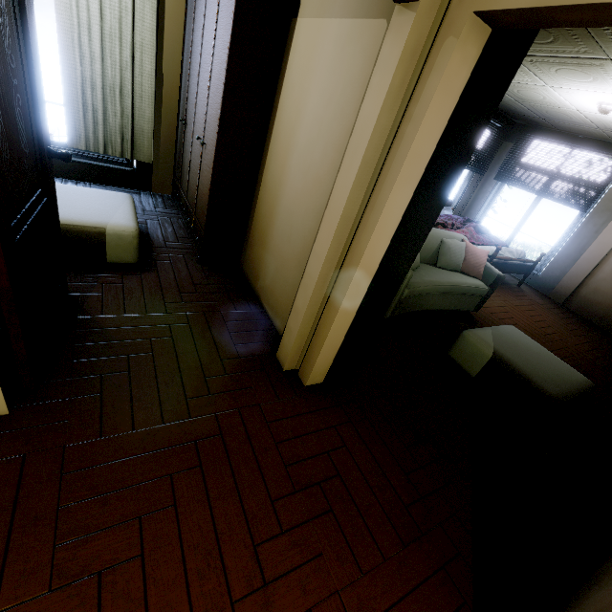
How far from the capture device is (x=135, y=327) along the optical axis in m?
2.21

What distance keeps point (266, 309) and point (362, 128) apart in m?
1.75

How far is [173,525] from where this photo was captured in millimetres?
1333

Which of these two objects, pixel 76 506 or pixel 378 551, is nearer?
pixel 76 506

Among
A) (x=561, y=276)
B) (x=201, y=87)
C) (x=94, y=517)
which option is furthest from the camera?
(x=561, y=276)

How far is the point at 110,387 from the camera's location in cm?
177

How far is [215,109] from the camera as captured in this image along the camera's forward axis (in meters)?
2.64

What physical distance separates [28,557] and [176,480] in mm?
537

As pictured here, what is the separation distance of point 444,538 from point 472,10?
7.89 ft

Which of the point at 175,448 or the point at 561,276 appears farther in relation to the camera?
the point at 561,276

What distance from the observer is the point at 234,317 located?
264 cm

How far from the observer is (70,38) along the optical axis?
3.17 m

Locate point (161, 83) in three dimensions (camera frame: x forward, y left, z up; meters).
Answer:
(3.79, 1.79, 2.75)

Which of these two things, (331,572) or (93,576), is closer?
(93,576)

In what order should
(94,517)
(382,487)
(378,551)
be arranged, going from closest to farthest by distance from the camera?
(94,517) < (378,551) < (382,487)

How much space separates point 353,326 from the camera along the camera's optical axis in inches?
85.7

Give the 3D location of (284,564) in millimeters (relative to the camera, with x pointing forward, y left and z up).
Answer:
(1338, 94, -1131)

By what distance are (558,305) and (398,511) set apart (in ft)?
21.0

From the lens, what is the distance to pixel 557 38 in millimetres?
2717

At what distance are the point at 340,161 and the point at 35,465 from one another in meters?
2.20

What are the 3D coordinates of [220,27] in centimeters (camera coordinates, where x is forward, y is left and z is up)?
(247, 69, 225)

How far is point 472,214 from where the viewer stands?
770 cm

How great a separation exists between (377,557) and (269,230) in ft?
7.83
